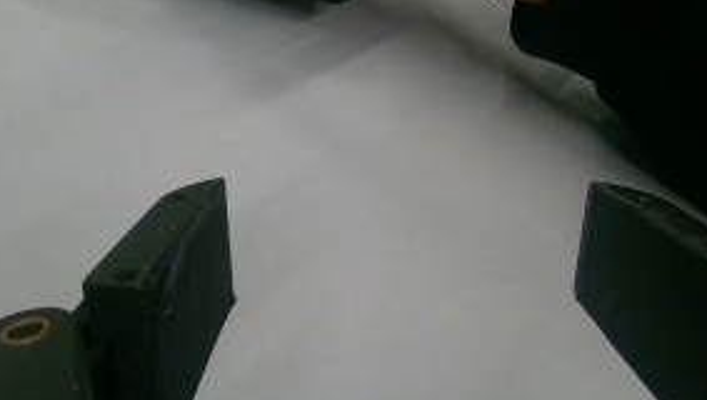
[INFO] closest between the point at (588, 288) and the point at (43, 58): The point at (588, 288).
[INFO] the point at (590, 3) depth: 27.2 centimetres.
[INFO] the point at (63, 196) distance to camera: 17.4 centimetres.
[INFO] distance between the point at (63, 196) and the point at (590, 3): 25.3 centimetres.
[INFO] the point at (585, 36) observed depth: 28.3 centimetres.
